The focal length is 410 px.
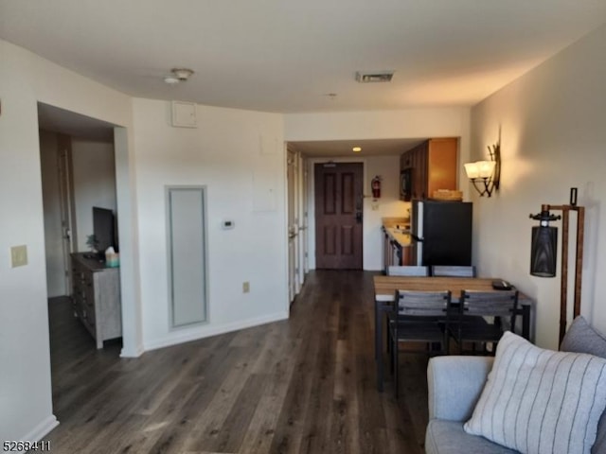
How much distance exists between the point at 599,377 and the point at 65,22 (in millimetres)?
2777

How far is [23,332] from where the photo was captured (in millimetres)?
2420

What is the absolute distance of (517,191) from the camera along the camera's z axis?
314 centimetres

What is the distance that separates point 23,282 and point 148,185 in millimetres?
1655

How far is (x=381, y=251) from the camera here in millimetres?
7590

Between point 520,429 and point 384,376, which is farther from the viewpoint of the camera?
point 384,376

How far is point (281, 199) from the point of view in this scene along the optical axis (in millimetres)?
4750

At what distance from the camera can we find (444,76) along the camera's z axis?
3.08m

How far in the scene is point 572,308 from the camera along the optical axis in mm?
2393

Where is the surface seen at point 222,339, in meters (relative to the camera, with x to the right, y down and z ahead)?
(-0.83, 1.15, 4.23)

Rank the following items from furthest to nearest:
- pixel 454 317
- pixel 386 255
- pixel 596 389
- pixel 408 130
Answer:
1. pixel 386 255
2. pixel 408 130
3. pixel 454 317
4. pixel 596 389

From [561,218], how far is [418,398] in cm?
156

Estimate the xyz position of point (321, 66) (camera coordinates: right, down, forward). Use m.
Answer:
(0.13, -1.09, 2.80)

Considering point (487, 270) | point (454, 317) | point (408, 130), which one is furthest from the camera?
point (408, 130)

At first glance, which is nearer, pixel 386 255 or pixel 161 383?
pixel 161 383

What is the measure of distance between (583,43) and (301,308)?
3.97 m

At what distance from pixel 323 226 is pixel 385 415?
5136mm

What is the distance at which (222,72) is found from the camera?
2949 mm

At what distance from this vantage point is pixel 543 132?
274 cm

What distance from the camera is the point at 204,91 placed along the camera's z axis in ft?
11.5

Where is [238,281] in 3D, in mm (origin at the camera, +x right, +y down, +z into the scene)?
(-706, 593, 4504)

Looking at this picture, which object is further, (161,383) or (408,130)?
(408,130)

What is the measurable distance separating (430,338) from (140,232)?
271 cm
